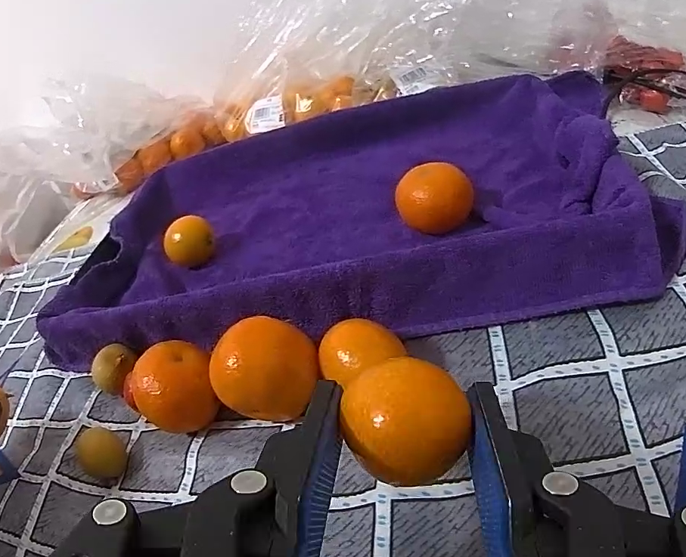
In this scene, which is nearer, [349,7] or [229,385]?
[229,385]

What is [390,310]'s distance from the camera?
0.19 meters

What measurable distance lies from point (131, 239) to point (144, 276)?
45 millimetres

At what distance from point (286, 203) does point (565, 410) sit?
23.8 centimetres

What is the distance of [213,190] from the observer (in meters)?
0.38

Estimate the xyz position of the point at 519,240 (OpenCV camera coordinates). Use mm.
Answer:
(66, -14, 167)

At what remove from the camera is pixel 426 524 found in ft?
0.41

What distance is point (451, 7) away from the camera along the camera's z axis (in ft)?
1.07

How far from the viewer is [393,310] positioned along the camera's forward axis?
0.19 metres

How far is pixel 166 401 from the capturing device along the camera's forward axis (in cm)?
17.6

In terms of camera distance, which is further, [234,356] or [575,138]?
[575,138]

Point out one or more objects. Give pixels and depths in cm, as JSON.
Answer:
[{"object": "dimpled mandarin", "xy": [405, 419], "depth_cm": 9.7}]

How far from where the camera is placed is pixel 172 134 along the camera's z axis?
506 mm

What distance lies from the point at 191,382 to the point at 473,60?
32.1cm

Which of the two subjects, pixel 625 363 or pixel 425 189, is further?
pixel 425 189

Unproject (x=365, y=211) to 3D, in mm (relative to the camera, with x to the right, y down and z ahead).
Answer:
(13, -41, 279)

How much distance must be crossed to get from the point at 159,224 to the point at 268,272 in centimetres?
14.6

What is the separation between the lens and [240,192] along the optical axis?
36.8 centimetres
